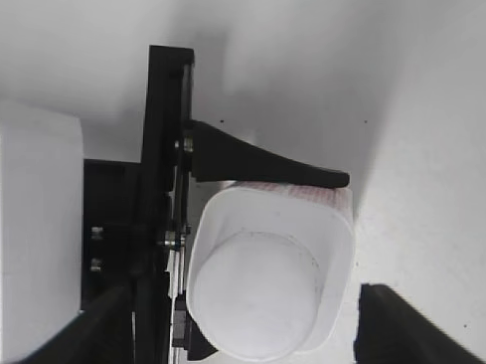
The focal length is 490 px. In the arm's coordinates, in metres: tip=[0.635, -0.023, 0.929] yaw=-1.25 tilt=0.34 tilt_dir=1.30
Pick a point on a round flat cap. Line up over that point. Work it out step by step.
Round flat cap: pixel (258, 283)
Spot straight below the gripper: (268, 285)
Offset right in the image ≈ -0.003 m
Offset up in the image ≈ 0.000 m
Image right, in the arm's axes = (cos(yaw), sin(yaw)) = (cos(-1.25), sin(-1.25)) = (0.315, -0.949)
Image up, in the arm's axes = (-sin(yaw), cos(yaw)) = (0.949, 0.315)
Move = offset right × image right + offset up × image up = -0.003 × (0.315, -0.949) + 0.000 × (0.949, 0.315) = (-0.001, 0.003) m
New position = tip + move = (0.635, -0.023) + (-0.001, 0.003) = (0.634, -0.020) m
Length of the move = √((-0.001)² + 0.003²) = 0.003 m
Lined up before the move (within 0.02 m)? 0.003 < 0.02, so yes
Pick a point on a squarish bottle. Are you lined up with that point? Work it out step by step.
Squarish bottle: pixel (323, 224)
Spot straight below the gripper: (268, 285)
Offset right in the image ≈ 0.013 m
Offset up in the image ≈ 0.013 m
Image right, in the arm's axes = (cos(yaw), sin(yaw)) = (cos(-1.25), sin(-1.25)) = (0.315, -0.949)
Image up, in the arm's axes = (-sin(yaw), cos(yaw)) = (0.949, 0.315)
Move = offset right × image right + offset up × image up = 0.013 × (0.315, -0.949) + 0.013 × (0.949, 0.315) = (0.016, -0.008) m
New position = tip + move = (0.635, -0.023) + (0.016, -0.008) = (0.651, -0.031) m
Length of the move = √(0.016² + (-0.008)²) = 0.018 m
Lined up (within 0.02 m)? 0.018 < 0.02, so yes
